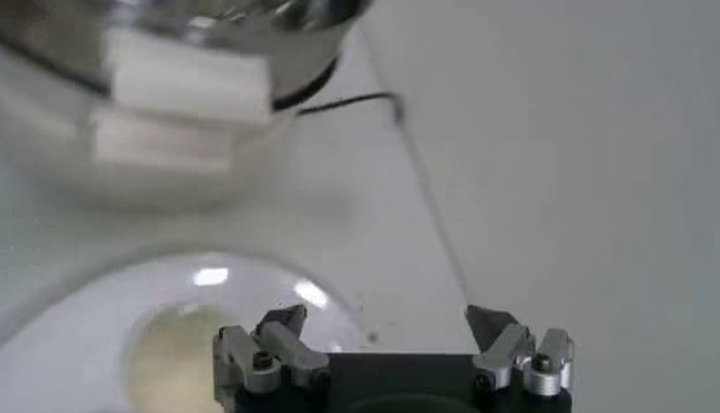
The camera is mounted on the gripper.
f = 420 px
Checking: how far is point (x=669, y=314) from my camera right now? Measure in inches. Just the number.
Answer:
13.3
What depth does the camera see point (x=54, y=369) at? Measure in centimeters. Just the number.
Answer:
28.5
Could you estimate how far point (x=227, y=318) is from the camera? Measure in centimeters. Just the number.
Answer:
34.9
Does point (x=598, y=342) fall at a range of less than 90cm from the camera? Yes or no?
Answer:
Yes
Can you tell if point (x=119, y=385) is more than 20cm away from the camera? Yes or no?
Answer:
Yes
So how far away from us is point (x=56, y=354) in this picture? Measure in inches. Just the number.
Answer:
11.3
